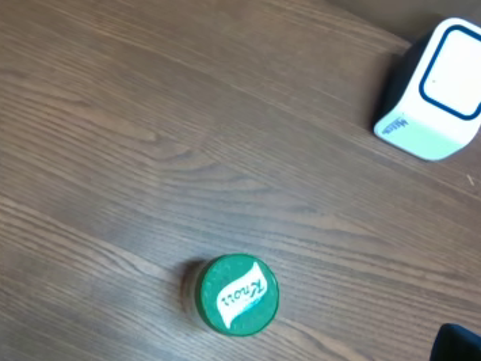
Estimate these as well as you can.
(1) Does the green lid surpass 4.3 cm in width?
Solution: yep
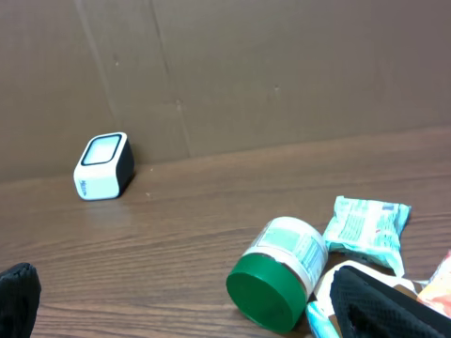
(2) Does the jar surpass 4 cm in width?
Solution: yep
